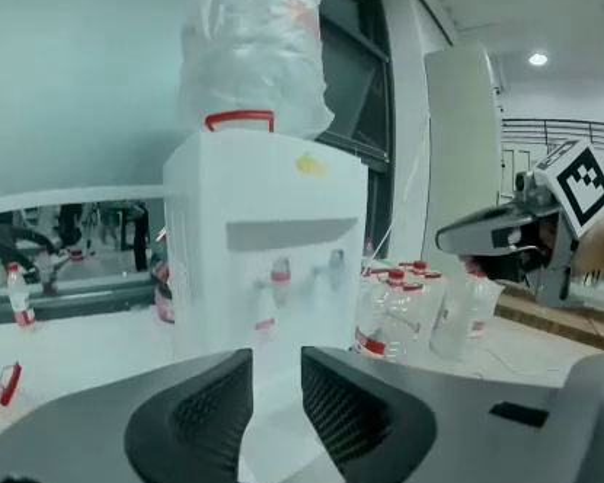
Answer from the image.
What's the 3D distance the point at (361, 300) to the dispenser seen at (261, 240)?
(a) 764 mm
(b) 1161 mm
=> a
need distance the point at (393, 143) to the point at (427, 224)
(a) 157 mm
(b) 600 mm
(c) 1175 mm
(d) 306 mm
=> b
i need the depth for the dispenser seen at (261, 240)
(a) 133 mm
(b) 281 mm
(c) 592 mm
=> b
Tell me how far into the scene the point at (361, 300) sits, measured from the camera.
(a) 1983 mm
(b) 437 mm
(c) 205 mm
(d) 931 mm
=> d
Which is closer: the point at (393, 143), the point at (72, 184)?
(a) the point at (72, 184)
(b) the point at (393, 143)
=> a
